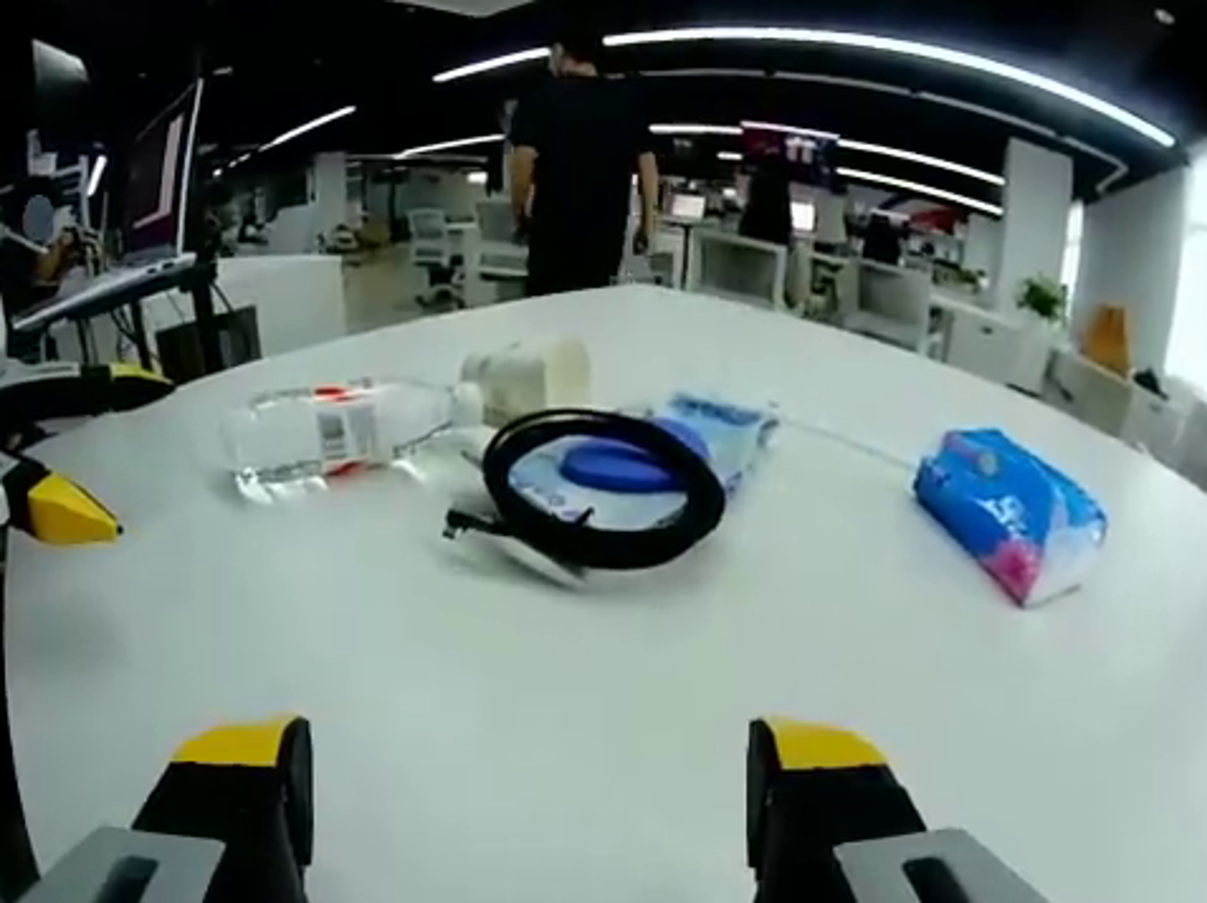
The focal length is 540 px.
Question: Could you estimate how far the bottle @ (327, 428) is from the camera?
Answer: around 31.7 centimeters

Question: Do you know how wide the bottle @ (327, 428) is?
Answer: around 5.5 centimeters

